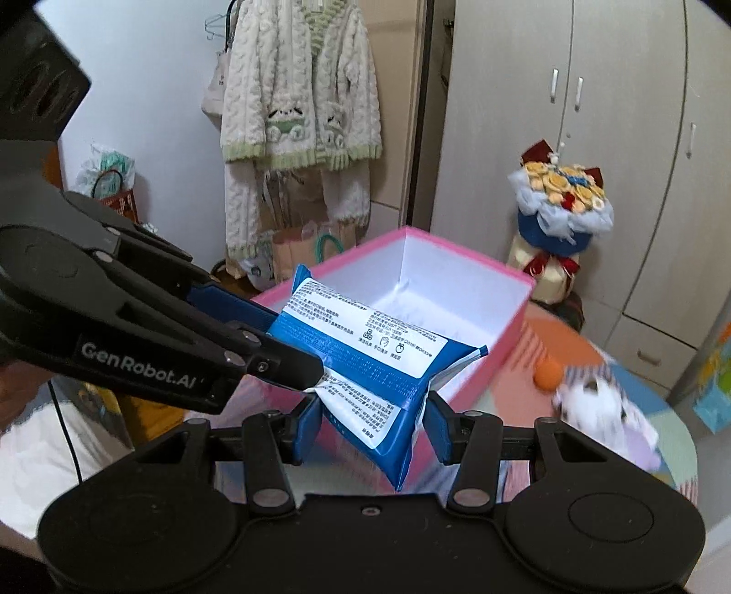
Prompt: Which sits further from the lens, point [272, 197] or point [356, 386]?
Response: Point [272, 197]

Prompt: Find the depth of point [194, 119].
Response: Around 44.9 inches

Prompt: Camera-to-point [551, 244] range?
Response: Around 27.2 inches

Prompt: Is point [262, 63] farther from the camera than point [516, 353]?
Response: Yes

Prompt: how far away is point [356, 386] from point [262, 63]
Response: Around 38.3 inches

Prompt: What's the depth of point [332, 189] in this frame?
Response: Around 48.3 inches

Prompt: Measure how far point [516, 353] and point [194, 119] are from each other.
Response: Around 59.3 inches

